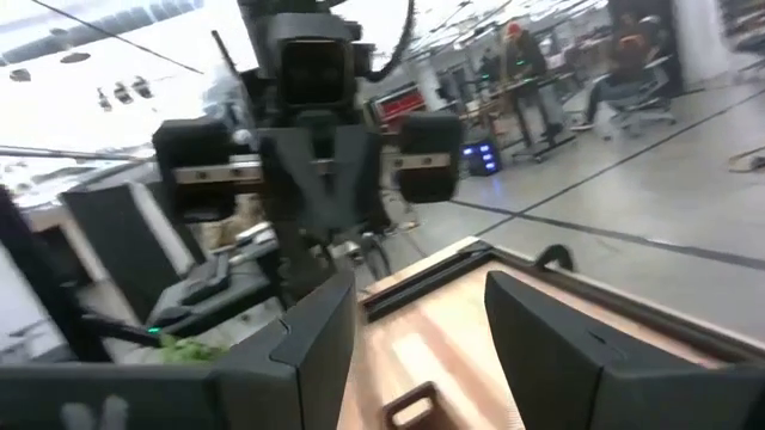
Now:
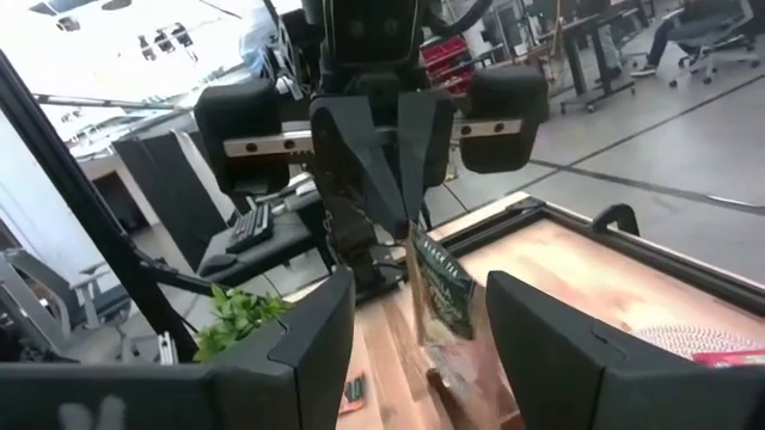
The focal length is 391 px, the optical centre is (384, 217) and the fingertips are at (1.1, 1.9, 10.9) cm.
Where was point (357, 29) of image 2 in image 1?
[302, 76]
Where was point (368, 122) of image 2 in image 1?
[308, 152]
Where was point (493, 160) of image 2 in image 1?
[424, 191]
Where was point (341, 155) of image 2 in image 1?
[284, 181]
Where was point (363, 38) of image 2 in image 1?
[306, 84]
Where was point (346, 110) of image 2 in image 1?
[286, 139]
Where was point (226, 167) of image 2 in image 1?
[176, 194]
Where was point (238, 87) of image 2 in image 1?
[192, 121]
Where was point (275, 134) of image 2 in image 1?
[226, 163]
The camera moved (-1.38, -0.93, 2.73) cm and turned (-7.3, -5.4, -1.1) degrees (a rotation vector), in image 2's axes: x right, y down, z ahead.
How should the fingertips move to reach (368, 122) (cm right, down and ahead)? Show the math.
In image 1: (308, 152)
Lens distortion: small
Corrected for the turn = (308, 152) rotated by (7.3, 5.4, 1.1) degrees = (346, 100)
Shift in x = 346 - 368 = -22 px
Pixels from centre = 346 - 384 = -38 px
Depth = (focal length * move right - pixels from centre * move ahead) / shift = (391 * (-1.38) - (-38) * 2.73) / (-22) = (-539.58 - (-103.74)) / (-22) = -435.84 / (-22) = 19.8 cm
Right of the camera = (x - centre x) * depth / focal length = (368 - 384) * 19.8 / 391 = -0.8 cm
Down from the camera = (y - centre y) * depth / focal length = (122 - 217) * 19.8 / 391 = -4.8 cm
Offset = (right, down, depth) - fingertips = (-0.8, -4.8, 19.8) - (1.1, 1.9, 10.9) = (-1.9, -6.7, 8.9) cm
If I closed now, would that point be between the fingertips? no
